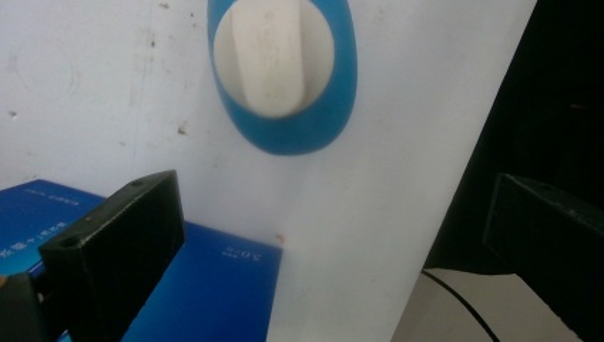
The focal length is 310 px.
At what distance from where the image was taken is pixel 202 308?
207 millimetres

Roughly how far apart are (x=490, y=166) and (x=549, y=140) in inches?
2.83

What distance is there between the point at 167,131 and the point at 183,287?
0.14 metres

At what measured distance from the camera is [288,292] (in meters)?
0.32

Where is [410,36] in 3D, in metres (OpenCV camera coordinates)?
(0.089, -0.111, 0.253)

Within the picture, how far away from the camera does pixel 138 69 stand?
26.6 centimetres

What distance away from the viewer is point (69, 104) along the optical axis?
0.905 feet

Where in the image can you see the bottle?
(285, 113)

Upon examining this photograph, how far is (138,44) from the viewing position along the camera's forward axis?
0.856ft

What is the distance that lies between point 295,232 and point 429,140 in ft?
0.49

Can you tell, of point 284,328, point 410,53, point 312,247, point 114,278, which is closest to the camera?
point 114,278

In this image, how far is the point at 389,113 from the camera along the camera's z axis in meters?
0.27

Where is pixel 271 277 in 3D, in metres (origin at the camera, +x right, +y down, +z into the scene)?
(-0.026, 0.088, 0.258)

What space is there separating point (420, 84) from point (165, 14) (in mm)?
221

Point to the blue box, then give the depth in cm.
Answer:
(207, 284), 23.0 cm

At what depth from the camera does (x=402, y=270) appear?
308 mm

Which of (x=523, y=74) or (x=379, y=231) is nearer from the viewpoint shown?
(x=379, y=231)

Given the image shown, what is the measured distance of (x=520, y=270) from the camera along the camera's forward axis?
3.22 inches

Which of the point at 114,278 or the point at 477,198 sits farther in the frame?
the point at 477,198
